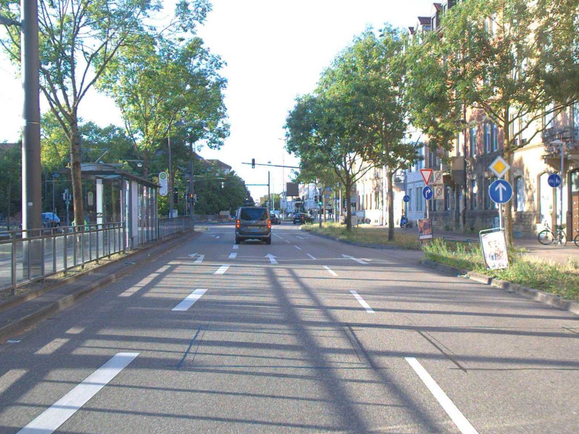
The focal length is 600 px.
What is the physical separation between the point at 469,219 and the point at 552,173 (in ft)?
50.0

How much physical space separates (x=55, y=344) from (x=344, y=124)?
22.1 metres

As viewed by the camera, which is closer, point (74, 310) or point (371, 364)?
point (371, 364)

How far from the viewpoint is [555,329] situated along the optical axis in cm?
855

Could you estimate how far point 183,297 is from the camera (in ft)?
36.7

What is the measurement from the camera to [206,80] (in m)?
28.8

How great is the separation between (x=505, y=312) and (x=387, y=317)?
6.74ft

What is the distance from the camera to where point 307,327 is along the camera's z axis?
27.8 feet

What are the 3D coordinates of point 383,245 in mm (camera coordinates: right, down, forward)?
(4499, 1316, 28866)

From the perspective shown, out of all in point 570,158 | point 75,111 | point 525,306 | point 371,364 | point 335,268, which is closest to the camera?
point 371,364

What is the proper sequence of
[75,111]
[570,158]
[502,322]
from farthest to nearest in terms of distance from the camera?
[570,158], [75,111], [502,322]

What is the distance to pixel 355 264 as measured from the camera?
1941cm

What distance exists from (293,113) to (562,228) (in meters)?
20.1

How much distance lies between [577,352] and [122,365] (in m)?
5.17

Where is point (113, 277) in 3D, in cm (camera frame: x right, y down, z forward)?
(-403, 132, 1379)

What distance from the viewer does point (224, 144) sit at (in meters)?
43.2

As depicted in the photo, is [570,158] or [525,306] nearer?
[525,306]

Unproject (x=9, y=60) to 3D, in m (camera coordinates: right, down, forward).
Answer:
(-7.52, -4.01, 16.13)

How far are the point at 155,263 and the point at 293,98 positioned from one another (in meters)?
25.6

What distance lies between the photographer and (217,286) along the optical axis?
42.9 feet

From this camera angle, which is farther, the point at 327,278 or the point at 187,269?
the point at 187,269

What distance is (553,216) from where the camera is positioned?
31.4 meters

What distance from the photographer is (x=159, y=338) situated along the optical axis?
300 inches
